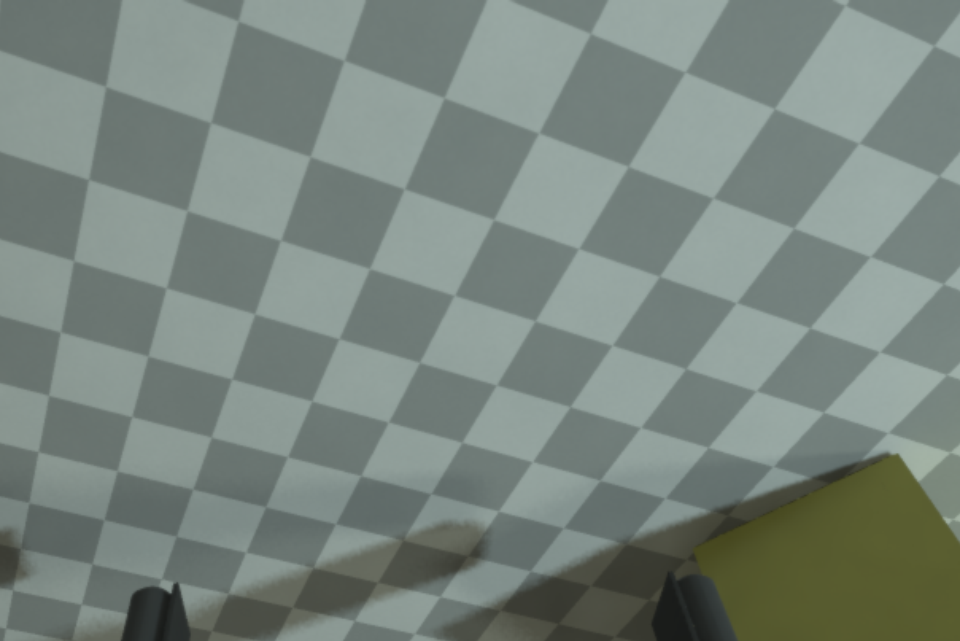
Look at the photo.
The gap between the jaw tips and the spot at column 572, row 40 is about 8.9 cm.
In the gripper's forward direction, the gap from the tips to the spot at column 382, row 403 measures 2.6 cm.
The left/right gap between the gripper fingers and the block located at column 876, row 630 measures 7.5 cm right.
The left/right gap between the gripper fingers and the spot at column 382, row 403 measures 0.6 cm left.
